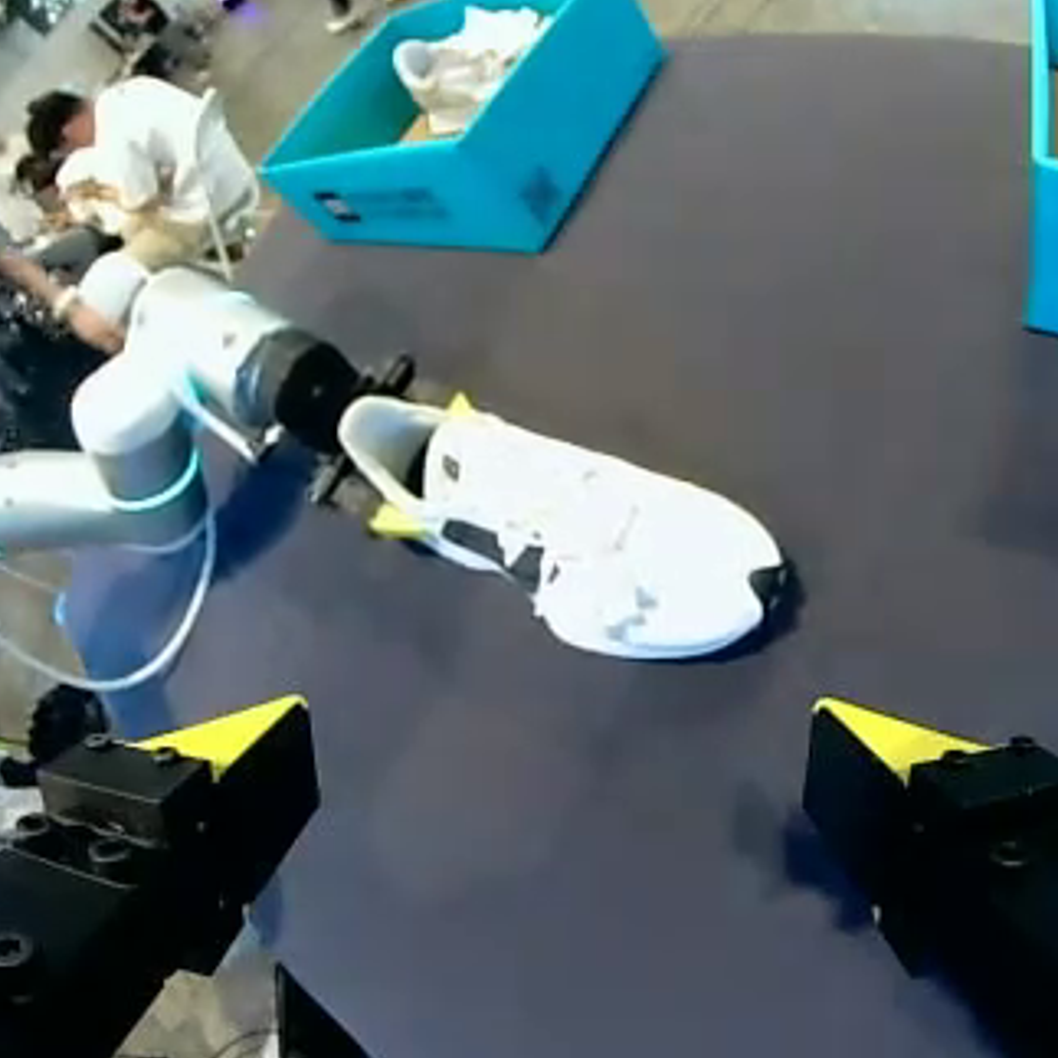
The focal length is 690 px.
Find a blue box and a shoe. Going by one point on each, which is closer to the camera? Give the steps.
Blue box: at (492, 188), depth ≈ 53.8 cm
Shoe: at (637, 565), depth ≈ 35.6 cm
Compare the depths: 35.6 < 53.8
Closer: shoe
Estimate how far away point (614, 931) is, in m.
0.330
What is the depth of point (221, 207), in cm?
201.3
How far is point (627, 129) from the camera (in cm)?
63.1
